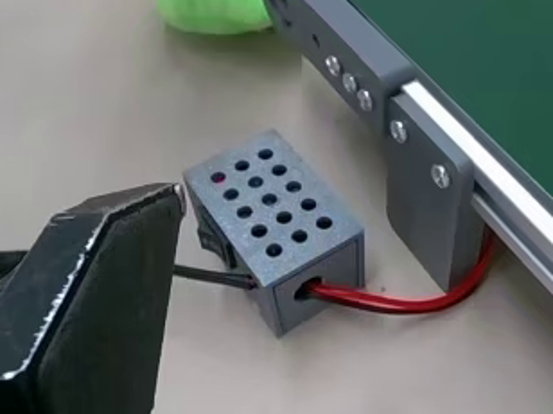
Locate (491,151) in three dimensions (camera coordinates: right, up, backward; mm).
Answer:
(63, 16, -204)

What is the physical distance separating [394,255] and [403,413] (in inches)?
2.42

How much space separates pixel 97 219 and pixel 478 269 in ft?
0.634

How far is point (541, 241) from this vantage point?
184 millimetres

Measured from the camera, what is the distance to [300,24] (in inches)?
10.51

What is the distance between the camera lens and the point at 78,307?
0.222ft

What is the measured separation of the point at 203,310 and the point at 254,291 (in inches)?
0.92

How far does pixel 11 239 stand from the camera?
28.7cm

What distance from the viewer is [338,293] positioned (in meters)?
0.242

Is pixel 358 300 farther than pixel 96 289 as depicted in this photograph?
Yes

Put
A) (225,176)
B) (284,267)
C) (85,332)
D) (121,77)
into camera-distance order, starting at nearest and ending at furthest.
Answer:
(85,332) → (284,267) → (225,176) → (121,77)

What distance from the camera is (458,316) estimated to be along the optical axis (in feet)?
0.811

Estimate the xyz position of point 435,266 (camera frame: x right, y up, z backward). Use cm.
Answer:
(5.6, -2.1, -24.8)

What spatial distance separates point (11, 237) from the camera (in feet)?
0.945

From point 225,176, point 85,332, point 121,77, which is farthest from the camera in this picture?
point 121,77

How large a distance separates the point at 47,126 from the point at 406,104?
0.179 meters

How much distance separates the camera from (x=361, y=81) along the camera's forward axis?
0.776 ft

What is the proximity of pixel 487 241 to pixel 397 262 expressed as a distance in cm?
3.5

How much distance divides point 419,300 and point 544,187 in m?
0.071

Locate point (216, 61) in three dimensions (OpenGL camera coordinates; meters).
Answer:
(-0.029, 0.071, -0.346)

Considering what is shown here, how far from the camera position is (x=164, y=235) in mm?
93

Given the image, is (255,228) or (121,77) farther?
(121,77)
